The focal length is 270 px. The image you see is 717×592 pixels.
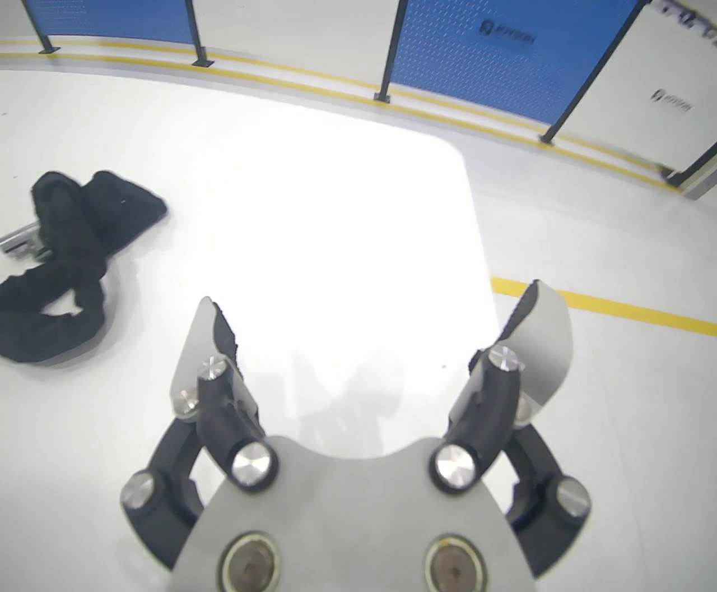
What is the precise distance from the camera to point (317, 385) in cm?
19.7

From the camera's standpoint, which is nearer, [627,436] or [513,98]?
[627,436]

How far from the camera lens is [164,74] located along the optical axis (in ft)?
6.09

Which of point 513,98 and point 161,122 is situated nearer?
point 161,122

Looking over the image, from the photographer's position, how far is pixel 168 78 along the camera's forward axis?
1832 mm

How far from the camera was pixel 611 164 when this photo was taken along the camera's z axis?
2240 millimetres

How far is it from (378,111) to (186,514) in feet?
8.13

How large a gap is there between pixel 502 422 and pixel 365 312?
0.17 metres

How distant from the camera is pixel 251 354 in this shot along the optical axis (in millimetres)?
201

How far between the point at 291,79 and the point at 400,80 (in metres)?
0.87

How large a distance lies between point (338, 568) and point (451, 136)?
247.0cm

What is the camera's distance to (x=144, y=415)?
168 millimetres

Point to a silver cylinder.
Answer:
(16, 241)

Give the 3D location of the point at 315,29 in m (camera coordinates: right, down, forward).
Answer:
(-0.317, -1.868, 1.847)

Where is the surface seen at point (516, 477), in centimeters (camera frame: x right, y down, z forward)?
(11.0, 13.3, 17.9)

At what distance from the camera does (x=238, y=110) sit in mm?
371

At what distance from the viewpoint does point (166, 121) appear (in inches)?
13.04

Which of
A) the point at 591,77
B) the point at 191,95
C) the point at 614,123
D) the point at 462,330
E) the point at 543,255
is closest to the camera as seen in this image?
the point at 462,330
